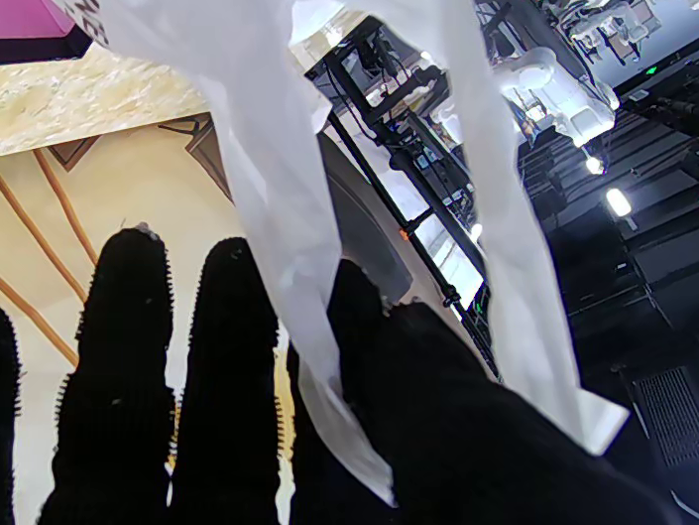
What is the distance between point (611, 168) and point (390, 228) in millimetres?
3275

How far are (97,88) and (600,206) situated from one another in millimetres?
3718

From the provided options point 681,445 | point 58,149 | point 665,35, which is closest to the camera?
point 58,149

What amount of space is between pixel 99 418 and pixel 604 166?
4.193 m

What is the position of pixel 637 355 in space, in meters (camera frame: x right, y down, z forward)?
(1.279, 0.433, 2.811)

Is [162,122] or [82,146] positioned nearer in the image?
[82,146]

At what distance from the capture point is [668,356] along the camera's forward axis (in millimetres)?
2702

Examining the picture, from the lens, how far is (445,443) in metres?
0.066

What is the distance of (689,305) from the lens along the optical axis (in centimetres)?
290.3

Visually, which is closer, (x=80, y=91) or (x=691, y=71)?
(x=80, y=91)

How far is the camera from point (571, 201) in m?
3.977

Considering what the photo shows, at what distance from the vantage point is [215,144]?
824 millimetres

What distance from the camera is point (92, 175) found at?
61.4 centimetres

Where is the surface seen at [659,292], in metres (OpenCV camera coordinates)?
(1.463, 0.152, 3.014)

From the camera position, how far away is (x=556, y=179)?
395.1 centimetres

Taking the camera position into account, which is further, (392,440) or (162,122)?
(162,122)

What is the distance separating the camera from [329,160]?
1.018 m

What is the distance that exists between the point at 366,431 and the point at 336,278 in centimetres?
2.7

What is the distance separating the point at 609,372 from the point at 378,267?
2.276 metres

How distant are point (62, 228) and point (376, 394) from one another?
57.7 centimetres

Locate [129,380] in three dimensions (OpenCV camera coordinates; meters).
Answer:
(-0.038, 0.021, 0.089)

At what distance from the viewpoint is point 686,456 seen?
2.304 metres

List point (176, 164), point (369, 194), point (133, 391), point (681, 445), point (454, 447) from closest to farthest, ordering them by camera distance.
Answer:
point (454, 447) → point (133, 391) → point (176, 164) → point (369, 194) → point (681, 445)
